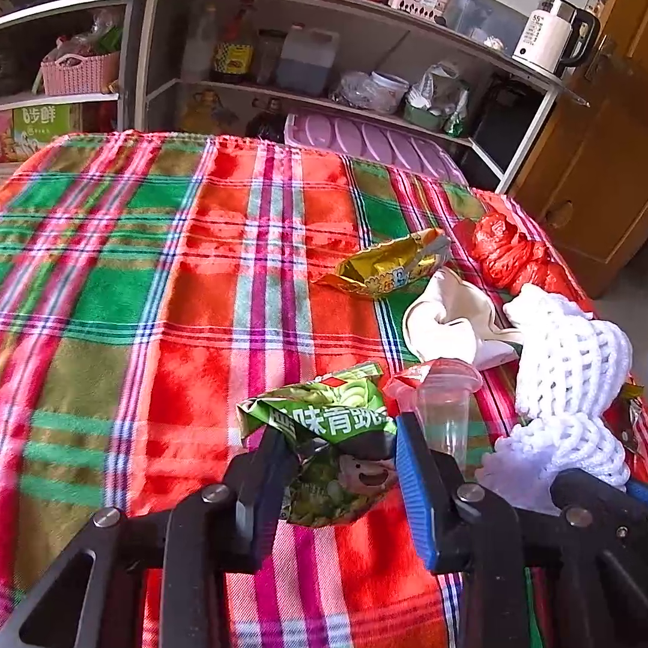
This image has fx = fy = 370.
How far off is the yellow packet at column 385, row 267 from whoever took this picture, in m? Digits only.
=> 0.227
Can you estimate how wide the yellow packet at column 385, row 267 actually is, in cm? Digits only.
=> 3.3
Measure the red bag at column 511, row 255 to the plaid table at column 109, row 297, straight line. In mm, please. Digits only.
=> 280
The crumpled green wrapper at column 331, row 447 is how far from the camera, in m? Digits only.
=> 0.112
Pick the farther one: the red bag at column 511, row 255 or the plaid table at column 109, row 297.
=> red bag
